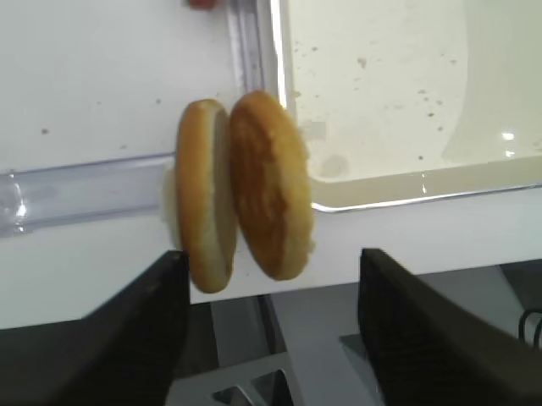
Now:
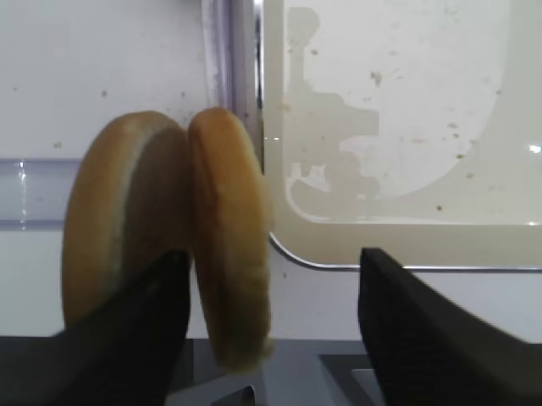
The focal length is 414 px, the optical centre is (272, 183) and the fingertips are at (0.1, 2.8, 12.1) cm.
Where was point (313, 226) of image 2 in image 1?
[327, 184]
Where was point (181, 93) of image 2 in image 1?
[216, 93]
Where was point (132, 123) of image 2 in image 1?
[204, 103]
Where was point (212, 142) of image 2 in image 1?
[258, 108]
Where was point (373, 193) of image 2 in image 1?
[368, 153]
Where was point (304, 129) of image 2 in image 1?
[312, 109]
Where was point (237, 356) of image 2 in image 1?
[291, 255]
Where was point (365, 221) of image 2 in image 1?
[364, 176]
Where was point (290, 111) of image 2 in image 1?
[300, 96]
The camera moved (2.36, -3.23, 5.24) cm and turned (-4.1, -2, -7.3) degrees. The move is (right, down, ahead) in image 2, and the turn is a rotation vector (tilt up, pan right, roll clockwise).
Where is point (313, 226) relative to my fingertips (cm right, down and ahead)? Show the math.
Match in image 1: (327, 184)
Lens distortion: small
With the camera's turn undone = (327, 184) rotated by (4.1, 2, 7.3) degrees = (343, 162)
Parallax in y = 162 - 226 = -64 px
Pixels from centre = 162 - 183 = -21 px
Depth = (focal length * move down - pixels from centre * move ahead) / parallax = (414 * (-3.23) - (-21) * 5.24) / (-64) = (-1337.22 - (-110.04)) / (-64) = -1227.18 / (-64) = 19.2 cm
Right of the camera = (x - centre x) * depth / focal length = (313 - 272) * 19.2 / 414 = 1.9 cm
Down from the camera = (y - centre y) * depth / focal length = (226 - 183) * 19.2 / 414 = 2.0 cm
Offset = (right, down, depth) - fingertips = (1.9, 2.0, 19.2) - (0.1, 2.8, 12.1) = (1.8, -0.8, 7.1) cm
Between the fingers? no
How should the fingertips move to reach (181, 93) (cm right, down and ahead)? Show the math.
Match in image 1: (216, 93)
Lens distortion: small
With the camera's turn undone = (216, 93) rotated by (4.1, 2, 7.3) degrees = (244, 56)
Parallax in x = 244 - 181 = 63 px
Pixels from centre = 244 - 272 = -28 px
Depth = (focal length * move right - pixels from centre * move ahead) / parallax = (414 * 2.36 - (-28) * 5.24) / 63 = (977.04 - (-146.72)) / 63 = 1123.76 / 63 = 17.8 cm
Right of the camera = (x - centre x) * depth / focal length = (181 - 272) * 17.8 / 414 = -3.9 cm
Down from the camera = (y - centre y) * depth / focal length = (93 - 183) * 17.8 / 414 = -3.9 cm
Offset = (right, down, depth) - fingertips = (-3.9, -3.9, 17.8) - (0.1, 2.8, 12.1) = (-4.0, -6.7, 5.7) cm
Between the fingers? no
